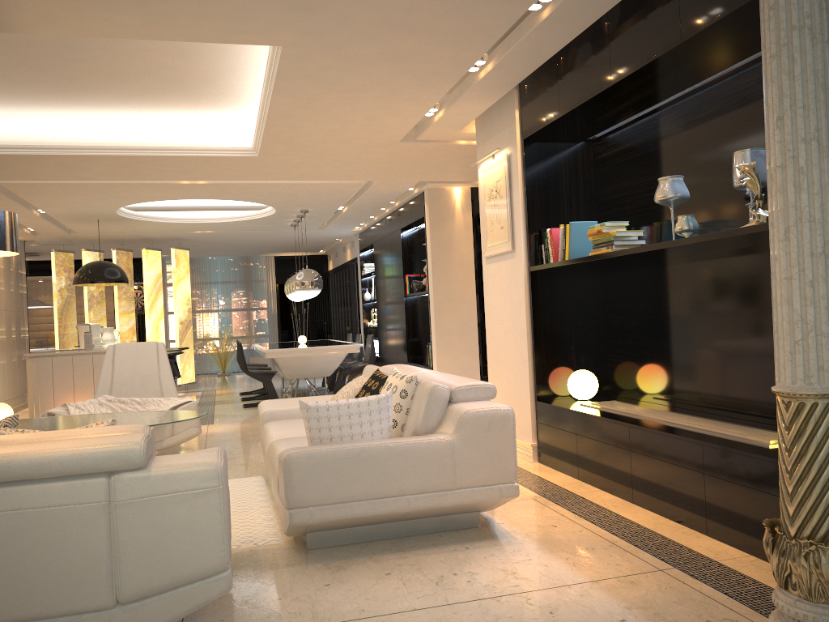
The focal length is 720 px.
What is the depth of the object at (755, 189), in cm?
313.9
